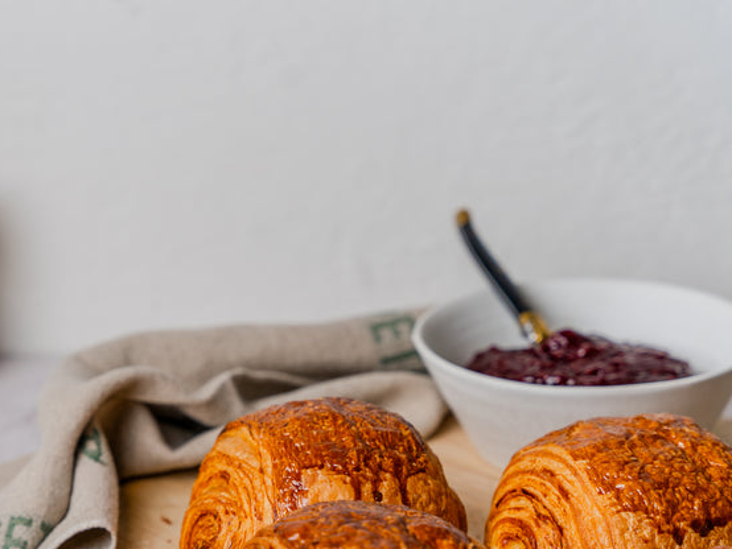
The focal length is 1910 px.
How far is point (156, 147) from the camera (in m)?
0.864
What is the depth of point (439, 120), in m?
0.845
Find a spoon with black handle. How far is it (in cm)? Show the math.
Pixel: (502, 283)
Opposite edges: (457, 213), (542, 342)
Apparent span = sqrt((542 - 457)^2 + (342 - 213)^2) = 154 px
Actual span ≈ 6.4 cm
Distance = focal length * actual span / apparent span = 1910 * 6.4 / 154 = 79.4 cm
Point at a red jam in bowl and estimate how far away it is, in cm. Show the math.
Pixel: (580, 362)
Opposite edges: (469, 362), (691, 370)
Apparent span = sqrt((691 - 469)^2 + (370 - 362)^2) = 222 px
Actual span ≈ 8.6 cm
Distance = focal length * actual span / apparent span = 1910 * 8.6 / 222 = 74.0 cm
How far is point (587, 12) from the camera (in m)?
0.819
